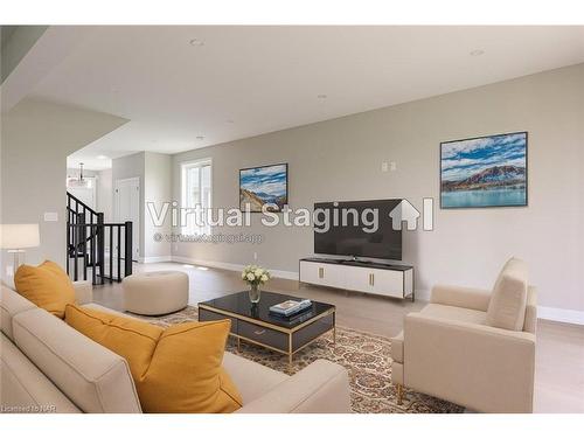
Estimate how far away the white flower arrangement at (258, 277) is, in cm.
277.0
